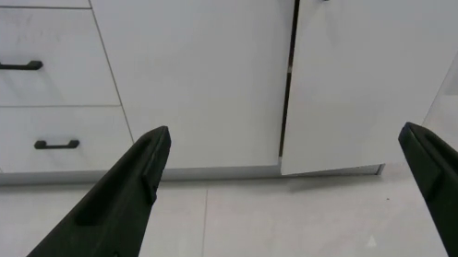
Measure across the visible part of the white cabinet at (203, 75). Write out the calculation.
True size ~ 37.1 cm
Edge pixels: (114, 75), (285, 75)
Apparent size = 285 - 114 = 171 px
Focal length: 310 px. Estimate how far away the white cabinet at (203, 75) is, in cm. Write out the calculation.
Depth = focal length * true size / apparent size = 310 * 37.1 / 171 = 67.3 cm
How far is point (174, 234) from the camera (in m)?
0.812
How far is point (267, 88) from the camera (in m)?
0.698
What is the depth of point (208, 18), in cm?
59.2
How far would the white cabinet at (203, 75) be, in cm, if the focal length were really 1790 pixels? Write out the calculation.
Depth = focal length * true size / apparent size = 1790 * 37.1 / 171 = 388.4 cm
